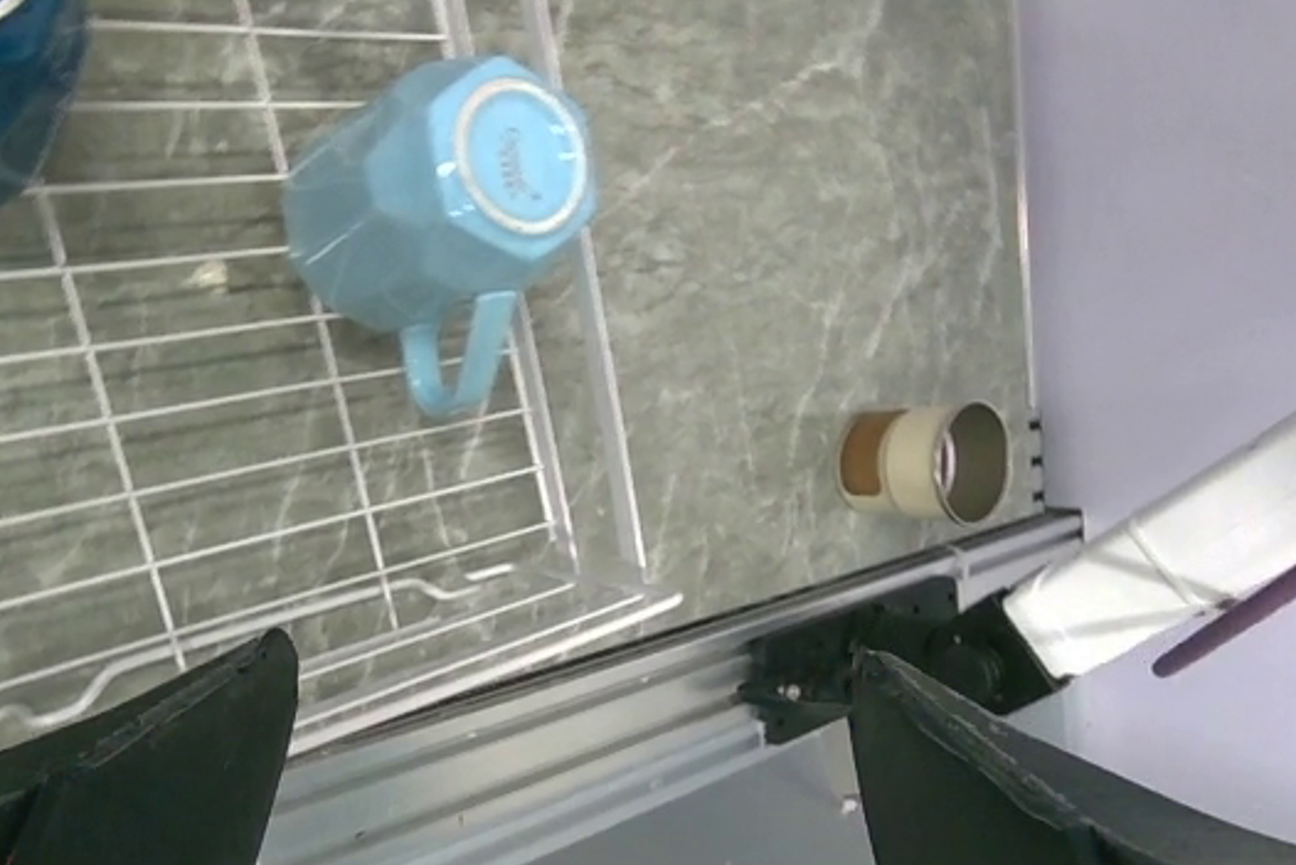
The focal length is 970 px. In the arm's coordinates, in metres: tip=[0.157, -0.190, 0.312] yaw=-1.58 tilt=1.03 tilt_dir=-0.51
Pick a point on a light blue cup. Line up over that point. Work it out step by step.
Light blue cup: pixel (429, 205)
Where the gripper would land: (134, 574)
Offset right in the image ≈ 0.052 m
Offset up in the image ≈ 0.118 m
Image right, in the arm's axes = (cos(yaw), sin(yaw)) = (cos(-1.58), sin(-1.58)) = (-0.009, -1.000)
Image up, in the arm's axes = (-sin(yaw), cos(yaw)) = (1.000, -0.009)
Move = offset right × image right + offset up × image up = 0.052 × (-0.009, -1.000) + 0.118 × (1.000, -0.009) = (0.118, -0.053) m
Target = tip + move = (0.157, -0.190) + (0.118, -0.053) = (0.275, -0.243) m
Distance to move = √(0.118² + (-0.053)²) = 0.129 m
Already lined up (within 0.02 m)? 0.129 ≥ 0.02, so no
